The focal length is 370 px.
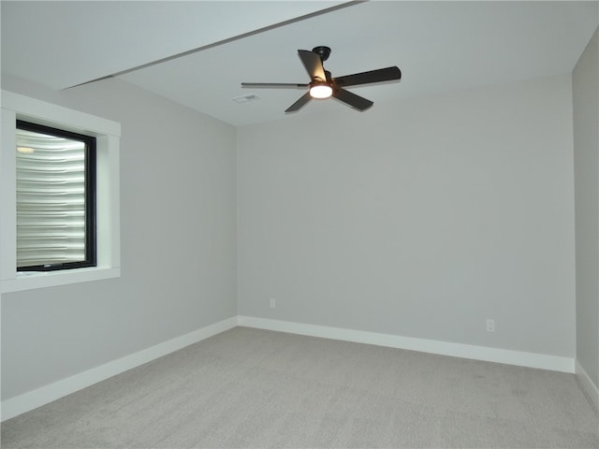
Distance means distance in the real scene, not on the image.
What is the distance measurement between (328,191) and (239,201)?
4.12 ft

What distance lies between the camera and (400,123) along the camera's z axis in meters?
3.89

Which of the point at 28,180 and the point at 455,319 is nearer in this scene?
the point at 28,180

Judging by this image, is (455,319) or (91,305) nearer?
(91,305)

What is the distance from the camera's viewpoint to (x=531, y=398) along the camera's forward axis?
8.95 ft

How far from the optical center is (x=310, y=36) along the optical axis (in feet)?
8.34

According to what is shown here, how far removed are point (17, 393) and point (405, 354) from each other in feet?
10.7

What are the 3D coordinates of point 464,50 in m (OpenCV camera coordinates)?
(1.26, -1.33, 2.78)

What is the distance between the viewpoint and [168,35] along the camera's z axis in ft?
6.74

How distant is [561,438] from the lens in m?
2.21

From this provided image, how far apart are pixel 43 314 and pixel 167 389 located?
42.4 inches

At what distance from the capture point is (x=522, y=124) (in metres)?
3.37

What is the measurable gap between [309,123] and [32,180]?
2807 mm

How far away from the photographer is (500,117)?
3453 millimetres

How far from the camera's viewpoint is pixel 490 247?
3484 millimetres

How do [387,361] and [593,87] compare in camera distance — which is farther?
[387,361]

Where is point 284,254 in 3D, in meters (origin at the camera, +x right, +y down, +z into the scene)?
(-0.18, 0.38, 4.51)

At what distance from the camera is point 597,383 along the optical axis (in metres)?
2.56

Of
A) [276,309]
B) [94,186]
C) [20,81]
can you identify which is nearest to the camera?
[20,81]

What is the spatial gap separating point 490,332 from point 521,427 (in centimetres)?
124

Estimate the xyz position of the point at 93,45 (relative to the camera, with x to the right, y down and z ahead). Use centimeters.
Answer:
(-123, -107, 217)

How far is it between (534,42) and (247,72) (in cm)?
222

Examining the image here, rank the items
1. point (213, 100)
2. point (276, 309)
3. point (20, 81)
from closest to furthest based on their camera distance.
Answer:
point (20, 81) < point (213, 100) < point (276, 309)
